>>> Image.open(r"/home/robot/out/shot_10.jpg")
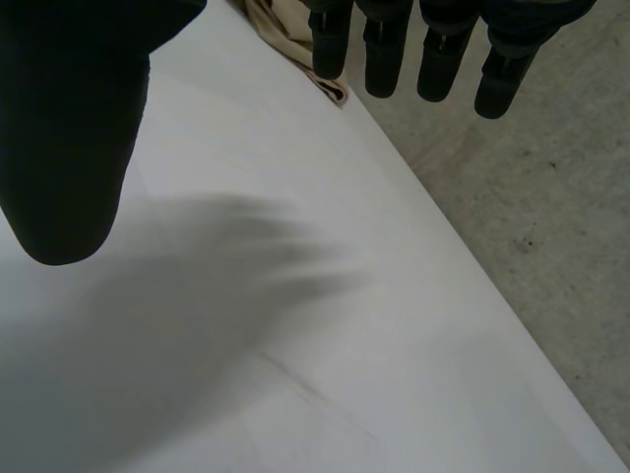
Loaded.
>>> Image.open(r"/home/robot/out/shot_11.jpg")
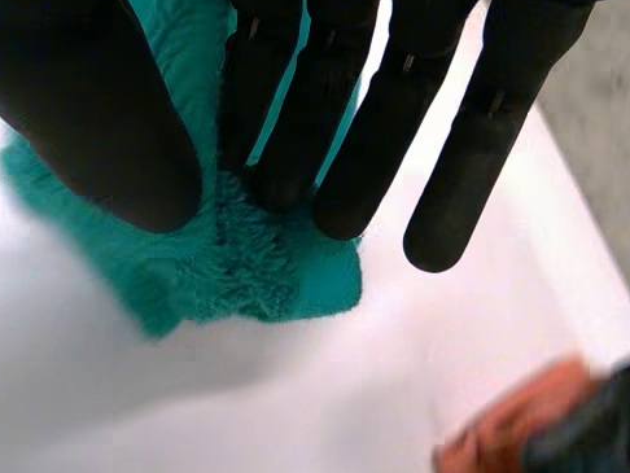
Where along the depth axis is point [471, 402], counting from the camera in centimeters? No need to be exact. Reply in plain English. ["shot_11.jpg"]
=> Looks like 31 cm.
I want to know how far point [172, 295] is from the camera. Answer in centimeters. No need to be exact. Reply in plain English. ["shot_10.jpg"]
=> I'd estimate 16 cm.
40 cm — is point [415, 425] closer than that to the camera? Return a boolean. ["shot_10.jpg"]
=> True
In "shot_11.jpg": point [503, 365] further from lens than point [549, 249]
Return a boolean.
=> False
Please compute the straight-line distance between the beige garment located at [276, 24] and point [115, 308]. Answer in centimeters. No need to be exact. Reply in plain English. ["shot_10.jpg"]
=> Estimated: 44 cm.
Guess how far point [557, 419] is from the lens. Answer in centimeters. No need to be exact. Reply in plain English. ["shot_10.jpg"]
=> It's 42 cm away.
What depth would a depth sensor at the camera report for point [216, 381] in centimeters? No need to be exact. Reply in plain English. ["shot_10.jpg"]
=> Its depth is about 15 cm.
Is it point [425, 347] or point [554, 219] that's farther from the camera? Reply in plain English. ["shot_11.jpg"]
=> My answer is point [554, 219].
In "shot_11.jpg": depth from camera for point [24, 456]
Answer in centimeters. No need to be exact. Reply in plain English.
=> Approximately 17 cm.
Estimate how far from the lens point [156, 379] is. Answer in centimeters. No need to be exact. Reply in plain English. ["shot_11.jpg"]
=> The depth is 20 cm.
